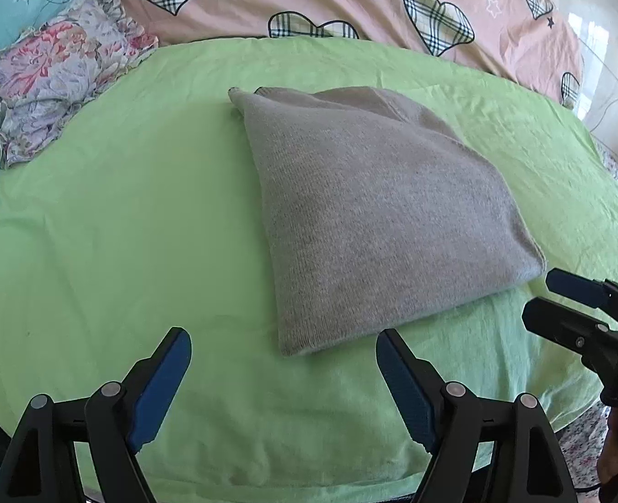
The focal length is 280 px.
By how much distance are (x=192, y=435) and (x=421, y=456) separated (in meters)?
0.136

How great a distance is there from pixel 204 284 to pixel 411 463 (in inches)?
6.97

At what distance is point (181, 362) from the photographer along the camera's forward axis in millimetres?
97

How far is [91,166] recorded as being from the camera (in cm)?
24.6

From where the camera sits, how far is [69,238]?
0.180m

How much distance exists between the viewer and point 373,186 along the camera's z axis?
0.177 m

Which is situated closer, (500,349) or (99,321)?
(99,321)

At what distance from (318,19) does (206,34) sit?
0.242 m

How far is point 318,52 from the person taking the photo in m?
0.453

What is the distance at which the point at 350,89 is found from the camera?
0.308m

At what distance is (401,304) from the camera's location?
0.492 ft

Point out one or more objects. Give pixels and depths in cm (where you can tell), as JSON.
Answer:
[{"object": "green sheet", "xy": [129, 232], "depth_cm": 19.5}, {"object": "folded floral garment", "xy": [47, 81]}, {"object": "grey knit garment", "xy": [376, 209], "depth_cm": 17.1}]

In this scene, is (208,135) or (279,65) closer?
(208,135)

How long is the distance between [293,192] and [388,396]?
137 mm

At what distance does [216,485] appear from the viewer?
0.120m

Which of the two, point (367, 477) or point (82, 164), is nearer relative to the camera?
point (367, 477)

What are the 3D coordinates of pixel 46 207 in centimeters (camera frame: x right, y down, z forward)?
(-27.1, -4.8, 19.6)

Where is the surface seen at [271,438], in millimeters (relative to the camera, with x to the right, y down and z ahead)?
(-19, 103, 130)
